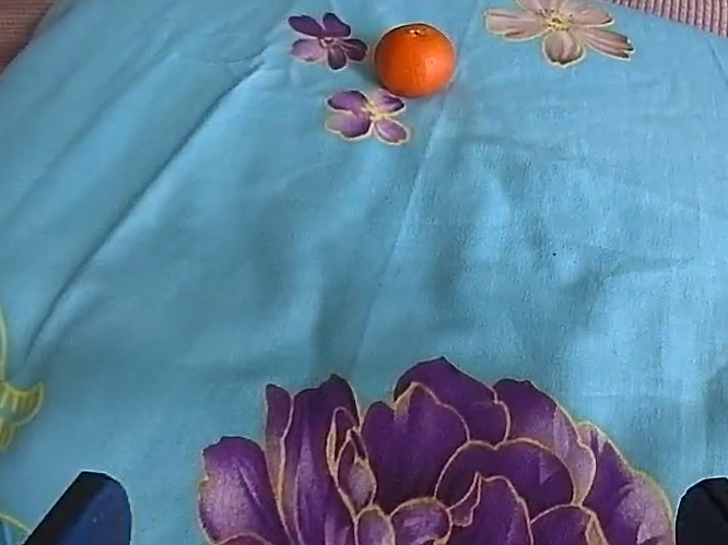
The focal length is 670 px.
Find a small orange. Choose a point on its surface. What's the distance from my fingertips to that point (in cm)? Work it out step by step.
Where the fingertips would meet: at (396, 459), depth: about 13.1 cm
Small orange: at (413, 58), depth: about 30.9 cm
Ahead = object depth - fingertip depth = 30.9 - 13.1 = 17.8 cm
Right of the fingertips: about 0.8 cm
Down from the fingertips: about -14.3 cm
Distance = sqrt(ahead^2 + right^2 + down^2) = sqrt(17.8^2 + 0.8^2 + (-14.3)^2) = 22.8 cm
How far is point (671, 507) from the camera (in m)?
0.20
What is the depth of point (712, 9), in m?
0.45
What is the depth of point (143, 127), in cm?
28.9
